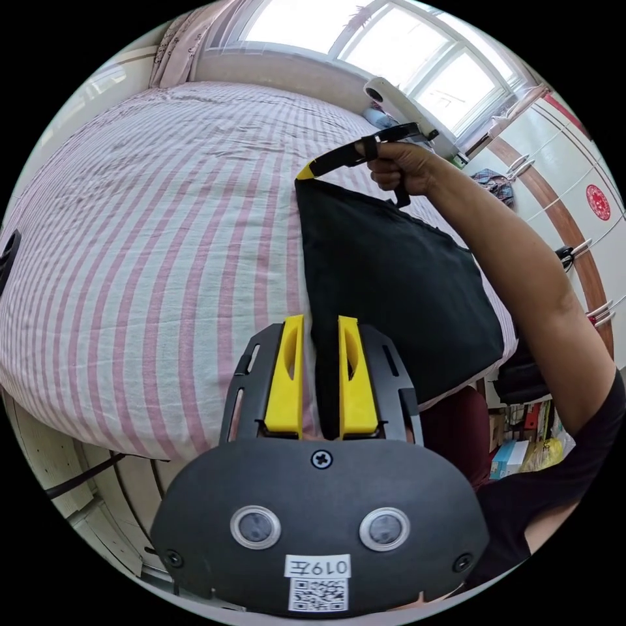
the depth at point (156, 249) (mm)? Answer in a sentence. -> Looking through the camera, point (156, 249) is about 227 mm away.
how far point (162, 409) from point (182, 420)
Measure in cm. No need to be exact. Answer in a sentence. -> The straight-line distance between point (162, 409) and point (182, 420) is 3 cm.
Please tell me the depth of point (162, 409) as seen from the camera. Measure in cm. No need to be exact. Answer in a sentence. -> The distance from the camera to point (162, 409) is 17 cm.
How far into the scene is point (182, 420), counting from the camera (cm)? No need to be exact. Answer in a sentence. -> Point (182, 420) lies at roughly 17 cm from the camera.
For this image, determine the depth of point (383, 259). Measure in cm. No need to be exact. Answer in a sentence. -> Point (383, 259) is at a depth of 40 cm.
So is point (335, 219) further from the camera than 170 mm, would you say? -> yes
